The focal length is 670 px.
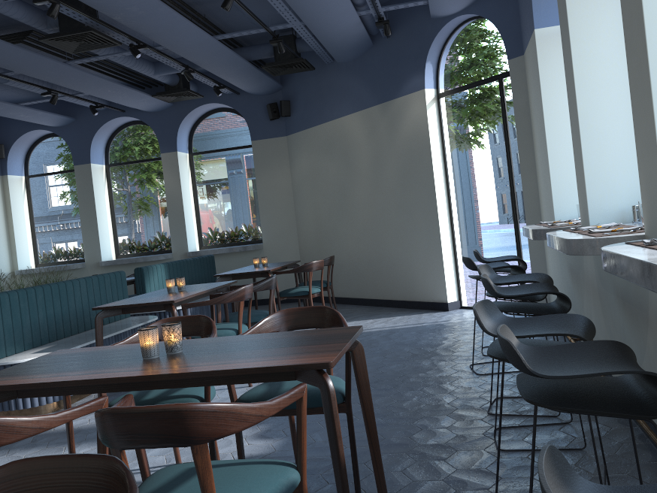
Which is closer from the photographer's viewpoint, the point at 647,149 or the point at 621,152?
the point at 647,149

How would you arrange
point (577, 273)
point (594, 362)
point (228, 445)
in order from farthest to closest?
1. point (577, 273)
2. point (228, 445)
3. point (594, 362)

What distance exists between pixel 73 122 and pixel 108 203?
151 cm

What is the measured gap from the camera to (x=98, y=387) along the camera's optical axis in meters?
2.50

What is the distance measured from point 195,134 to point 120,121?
1.31 metres

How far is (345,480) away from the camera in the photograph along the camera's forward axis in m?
2.17

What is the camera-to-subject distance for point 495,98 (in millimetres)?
7323

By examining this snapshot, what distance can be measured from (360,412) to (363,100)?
5.60 m

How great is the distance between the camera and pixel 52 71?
8.00 metres

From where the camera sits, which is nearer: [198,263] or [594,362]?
[594,362]

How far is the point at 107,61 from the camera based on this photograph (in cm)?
931

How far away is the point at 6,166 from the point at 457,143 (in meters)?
8.15

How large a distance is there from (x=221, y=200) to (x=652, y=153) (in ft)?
30.7

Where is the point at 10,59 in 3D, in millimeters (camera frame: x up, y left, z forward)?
(2058, 3506, 7313)

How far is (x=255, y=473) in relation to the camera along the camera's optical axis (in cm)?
202

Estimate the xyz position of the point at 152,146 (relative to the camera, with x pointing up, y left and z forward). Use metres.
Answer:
(1.76, 3.08, 11.68)

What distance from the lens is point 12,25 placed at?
7.70 m

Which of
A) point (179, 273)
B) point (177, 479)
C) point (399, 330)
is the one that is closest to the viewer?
point (177, 479)

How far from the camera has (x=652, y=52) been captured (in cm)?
261

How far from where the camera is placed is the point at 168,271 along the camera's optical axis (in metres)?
8.11

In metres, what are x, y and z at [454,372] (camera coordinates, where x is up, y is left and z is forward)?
(-0.94, -0.94, 4.97)

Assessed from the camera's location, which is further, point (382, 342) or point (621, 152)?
point (382, 342)

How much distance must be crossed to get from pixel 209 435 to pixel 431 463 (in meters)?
1.80
